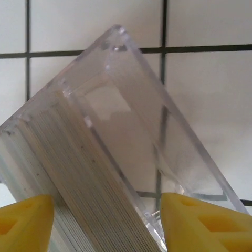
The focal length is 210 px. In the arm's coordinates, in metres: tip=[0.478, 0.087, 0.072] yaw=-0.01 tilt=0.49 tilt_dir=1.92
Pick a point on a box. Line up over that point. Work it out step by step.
Box: pixel (144, 123)
Spot straight below the gripper: (119, 176)
Error right in the image ~ 0.018 m
Error up in the image ~ 0.037 m
Image right, in the arm's axes = (cos(yaw), sin(yaw)) = (cos(-0.01), sin(-0.01)) = (1.000, -0.010)
Image up, in the arm's axes = (-sin(yaw), cos(yaw)) = (0.010, 1.000)
Move = error right * image right + error up * image up = 0.018 * (1.000, -0.010) + 0.037 * (0.010, 1.000) = (0.018, 0.037) m
Goal = tip + move = (0.478, 0.087) + (0.018, 0.037) = (0.496, 0.124) m
Length of the move = sqrt(0.018**2 + 0.037**2) = 0.041 m
Already lined up (within 0.02 m)? 0.041 >= 0.02, so no
